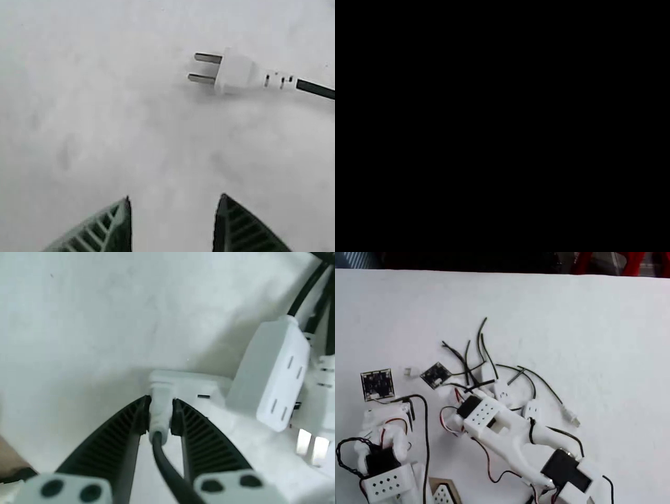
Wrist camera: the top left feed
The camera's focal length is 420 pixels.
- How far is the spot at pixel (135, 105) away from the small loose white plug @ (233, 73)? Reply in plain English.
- The straight-line distance between the spot at pixel (135, 105) and the small loose white plug @ (233, 73) is 46 mm.
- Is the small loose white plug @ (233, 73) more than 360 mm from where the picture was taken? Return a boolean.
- false
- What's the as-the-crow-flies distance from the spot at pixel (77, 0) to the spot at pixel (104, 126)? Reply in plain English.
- The estimated distance from the spot at pixel (104, 126) to the spot at pixel (77, 0) is 69 mm.
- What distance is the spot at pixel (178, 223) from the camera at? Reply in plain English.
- Measured from the camera, the spot at pixel (178, 223) is 172 mm away.
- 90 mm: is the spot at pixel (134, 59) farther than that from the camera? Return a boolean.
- true
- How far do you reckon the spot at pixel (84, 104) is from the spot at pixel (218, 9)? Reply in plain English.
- distance from the spot at pixel (84, 104) to the spot at pixel (218, 9) is roughly 79 mm
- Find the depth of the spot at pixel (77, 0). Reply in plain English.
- Seen from the camera, the spot at pixel (77, 0) lies at a depth of 210 mm.
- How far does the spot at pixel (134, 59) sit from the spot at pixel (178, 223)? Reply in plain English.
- The straight-line distance between the spot at pixel (178, 223) and the spot at pixel (134, 59) is 78 mm.
